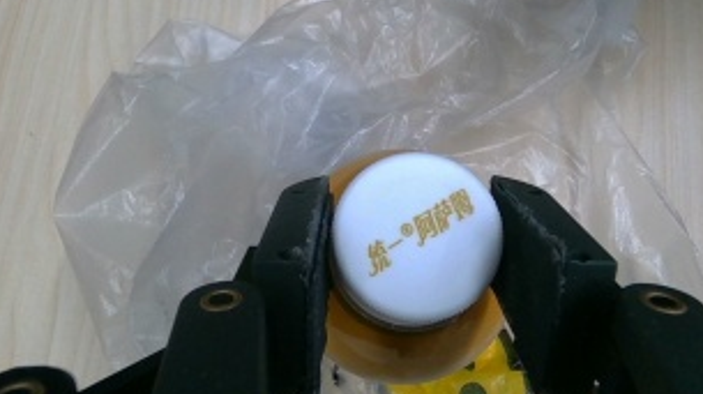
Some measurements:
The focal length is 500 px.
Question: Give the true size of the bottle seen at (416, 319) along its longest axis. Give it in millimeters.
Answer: 47 mm

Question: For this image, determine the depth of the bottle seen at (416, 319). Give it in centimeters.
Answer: 8.9 cm

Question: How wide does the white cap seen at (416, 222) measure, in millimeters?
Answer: 31 mm

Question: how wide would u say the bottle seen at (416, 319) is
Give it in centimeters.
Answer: 3.0 cm

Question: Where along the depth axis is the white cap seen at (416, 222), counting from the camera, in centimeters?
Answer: 9.2 cm

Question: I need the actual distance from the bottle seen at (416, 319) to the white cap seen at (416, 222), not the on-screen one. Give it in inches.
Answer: 0.7 in

